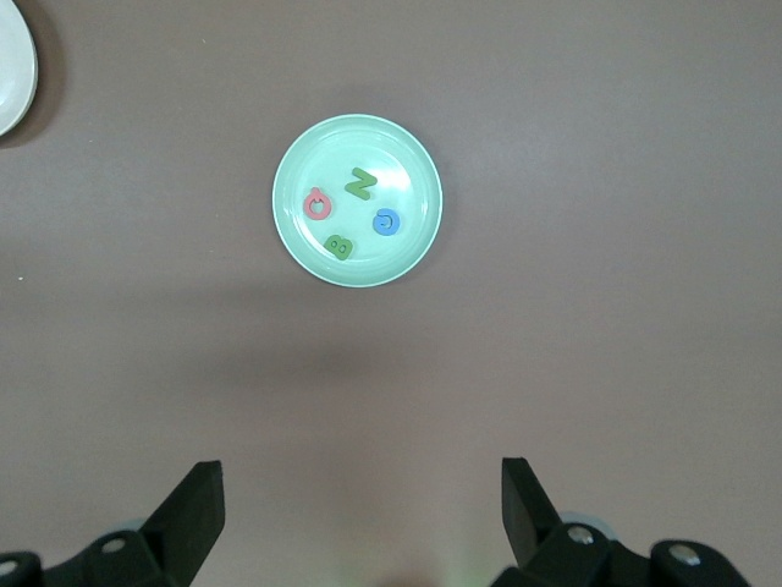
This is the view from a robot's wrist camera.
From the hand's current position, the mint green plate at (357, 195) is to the left.
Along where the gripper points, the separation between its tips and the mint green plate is 42.4 centimeters.
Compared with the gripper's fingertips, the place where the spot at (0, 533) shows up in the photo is lower.
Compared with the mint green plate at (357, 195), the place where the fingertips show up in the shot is lower.
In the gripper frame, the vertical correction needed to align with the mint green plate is 13.2 centimeters up.
